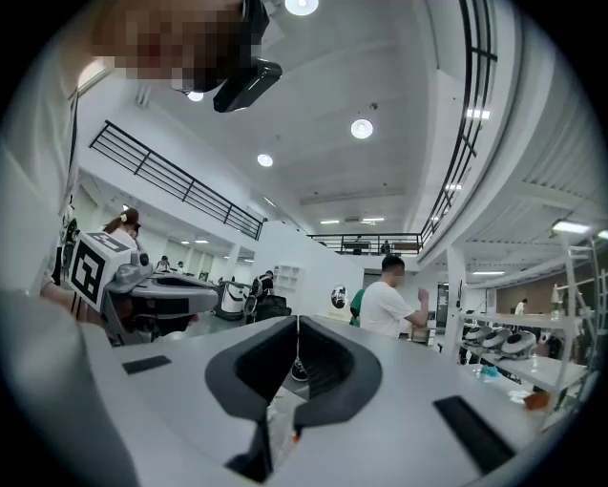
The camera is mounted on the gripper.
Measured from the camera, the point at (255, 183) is 19.0ft away.
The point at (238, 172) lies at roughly 16.8ft from the camera.
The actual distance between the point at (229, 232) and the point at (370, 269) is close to 16.1ft.
